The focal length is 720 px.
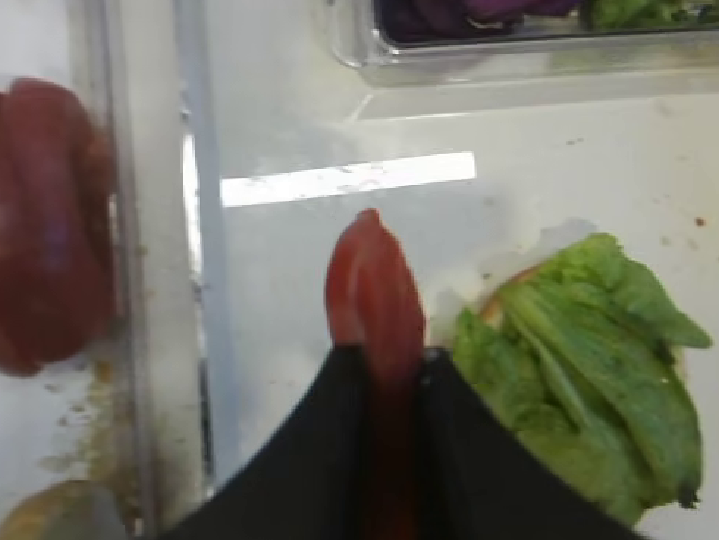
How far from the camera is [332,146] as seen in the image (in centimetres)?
25.6

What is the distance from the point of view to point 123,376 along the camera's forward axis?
24.2 cm

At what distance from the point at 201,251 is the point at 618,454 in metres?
0.15

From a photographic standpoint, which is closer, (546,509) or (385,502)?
(546,509)

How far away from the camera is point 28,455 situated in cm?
23.6

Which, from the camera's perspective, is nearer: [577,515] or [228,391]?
[577,515]

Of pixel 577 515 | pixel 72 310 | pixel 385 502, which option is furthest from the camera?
pixel 72 310

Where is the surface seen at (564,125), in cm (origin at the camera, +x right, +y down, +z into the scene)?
(7.9, -5.6, 27.2)

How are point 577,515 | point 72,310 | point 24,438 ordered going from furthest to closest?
point 24,438
point 72,310
point 577,515

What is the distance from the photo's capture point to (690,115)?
0.926 ft

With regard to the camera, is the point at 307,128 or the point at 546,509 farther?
the point at 307,128

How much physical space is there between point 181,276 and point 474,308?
0.342ft

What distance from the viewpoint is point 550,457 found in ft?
0.75

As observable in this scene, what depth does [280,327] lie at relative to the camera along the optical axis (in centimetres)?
25.0

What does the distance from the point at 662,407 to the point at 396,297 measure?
0.17 meters

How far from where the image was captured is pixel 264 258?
25.0cm

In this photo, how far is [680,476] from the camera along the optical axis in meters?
0.25

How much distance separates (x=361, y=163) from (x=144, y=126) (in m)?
0.07

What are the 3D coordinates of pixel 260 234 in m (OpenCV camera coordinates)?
(-0.034, -0.013, 0.250)

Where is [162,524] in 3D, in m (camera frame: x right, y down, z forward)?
(-0.064, 0.082, 0.242)

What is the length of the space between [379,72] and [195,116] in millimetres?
68

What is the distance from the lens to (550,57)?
0.27 m

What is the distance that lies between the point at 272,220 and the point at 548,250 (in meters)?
0.10
